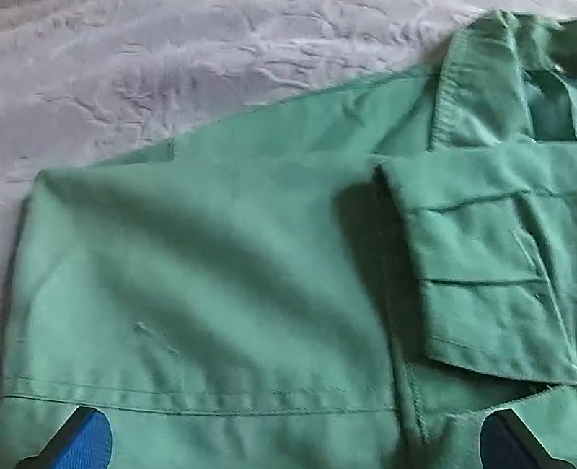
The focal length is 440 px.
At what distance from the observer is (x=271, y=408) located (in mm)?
135

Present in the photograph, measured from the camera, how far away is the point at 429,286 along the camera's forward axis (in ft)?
0.47

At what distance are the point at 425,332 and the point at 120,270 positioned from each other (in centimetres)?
11.4

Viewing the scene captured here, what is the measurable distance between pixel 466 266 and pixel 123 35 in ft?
0.86

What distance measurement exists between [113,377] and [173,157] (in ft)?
0.31

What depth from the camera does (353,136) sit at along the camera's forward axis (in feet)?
0.62

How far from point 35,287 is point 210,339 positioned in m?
0.08

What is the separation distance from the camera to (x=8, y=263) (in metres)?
0.18

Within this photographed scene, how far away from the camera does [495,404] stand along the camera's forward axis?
0.13 meters

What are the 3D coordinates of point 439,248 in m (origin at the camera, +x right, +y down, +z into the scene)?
(0.052, 0.004, 0.147)

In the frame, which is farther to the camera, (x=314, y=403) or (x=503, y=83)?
(x=503, y=83)

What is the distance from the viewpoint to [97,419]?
0.10 meters

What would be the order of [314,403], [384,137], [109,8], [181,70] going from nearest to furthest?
1. [314,403]
2. [384,137]
3. [181,70]
4. [109,8]

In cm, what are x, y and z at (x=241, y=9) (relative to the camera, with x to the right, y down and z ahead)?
(-3.2, -15.5, 27.5)

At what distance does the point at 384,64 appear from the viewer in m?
0.22

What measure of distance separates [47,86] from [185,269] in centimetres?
18.2

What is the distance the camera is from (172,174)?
0.18 m

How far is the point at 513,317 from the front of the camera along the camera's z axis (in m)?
0.14

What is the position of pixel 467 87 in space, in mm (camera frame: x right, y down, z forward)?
(85, -72, 192)

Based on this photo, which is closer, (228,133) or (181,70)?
(228,133)

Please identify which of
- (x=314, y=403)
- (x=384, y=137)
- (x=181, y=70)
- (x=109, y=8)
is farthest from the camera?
(x=109, y=8)

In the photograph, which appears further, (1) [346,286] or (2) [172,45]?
(2) [172,45]

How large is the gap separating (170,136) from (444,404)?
171 millimetres
